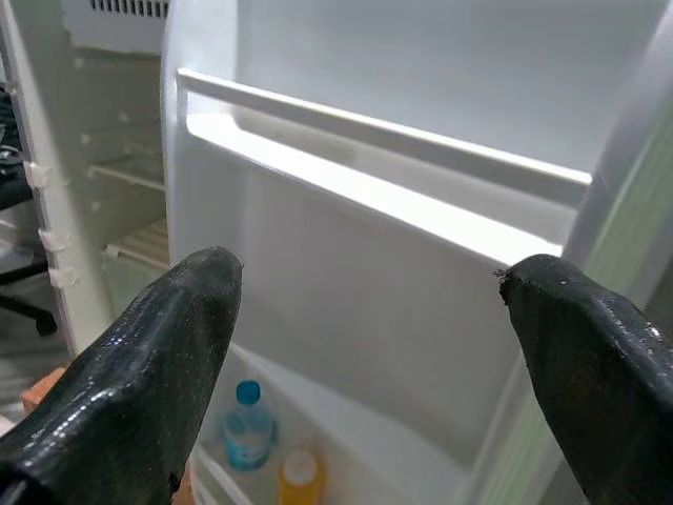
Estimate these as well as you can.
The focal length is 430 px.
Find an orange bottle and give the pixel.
<300, 480>
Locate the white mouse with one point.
not in frame
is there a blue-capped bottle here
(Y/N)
Y
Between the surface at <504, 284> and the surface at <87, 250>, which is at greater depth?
the surface at <87, 250>
